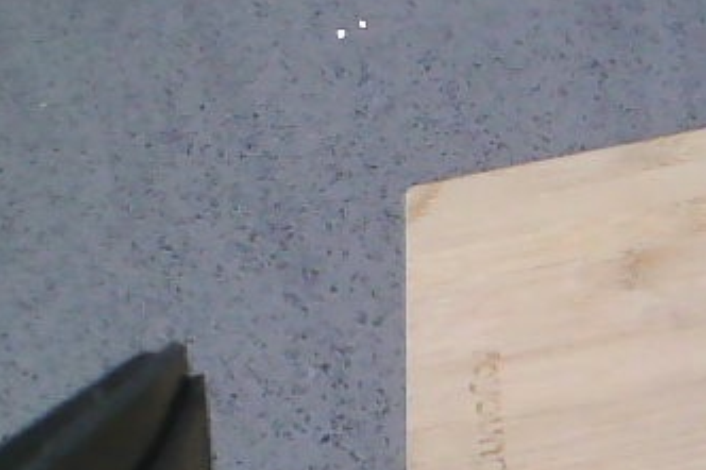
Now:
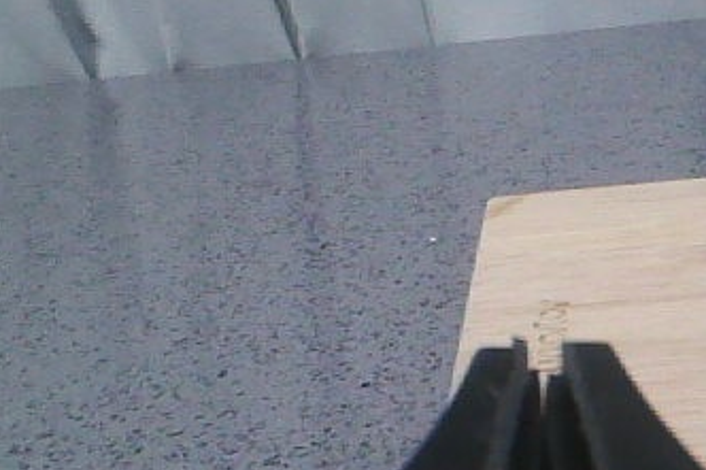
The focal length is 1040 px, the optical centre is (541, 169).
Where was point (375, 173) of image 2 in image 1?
[283, 111]
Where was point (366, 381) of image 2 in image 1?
[326, 434]
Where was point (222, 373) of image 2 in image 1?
hidden
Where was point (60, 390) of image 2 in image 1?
hidden
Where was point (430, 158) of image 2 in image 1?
[335, 84]
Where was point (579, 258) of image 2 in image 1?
[501, 282]
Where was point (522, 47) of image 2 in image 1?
out of view
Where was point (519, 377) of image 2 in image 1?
on the gripper
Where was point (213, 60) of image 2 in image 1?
out of view
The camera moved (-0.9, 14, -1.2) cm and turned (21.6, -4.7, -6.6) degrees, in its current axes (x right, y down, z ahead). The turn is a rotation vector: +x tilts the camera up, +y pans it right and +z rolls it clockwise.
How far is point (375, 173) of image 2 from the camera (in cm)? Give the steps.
Same point in image 1: (283, 111)
Lens distortion: small
Without the rotation = (283, 111) rotated by (-21.6, 4.7, 6.6) degrees = (348, 486)
Shift in y = 486 - 173 = 313 px
Pixels from centre = 486 - 169 = 317 px
Depth = (focal length · move down - pixels from centre · move ahead) / shift = (1040 · 14 - 317 · (-1.2)) / 313 = (14560 - (-380.4)) / 313 = 14940.4 / 313 = 47.7 cm
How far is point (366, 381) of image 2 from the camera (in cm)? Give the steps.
Same point in image 1: (326, 434)
Lens distortion: small
Without the rotation = (326, 434) rotated by (-21.6, 4.7, 6.6) degrees = (324, 883)
Shift in y = 883 - 381 = 502 px
Pixels from centre = 883 - 169 = 714 px
Depth = (focal length · move down - pixels from centre · move ahead) / shift = (1040 · 14 - 714 · (-1.2)) / 502 = (14560 - (-856.8)) / 502 = 15416.8 / 502 = 30.7 cm
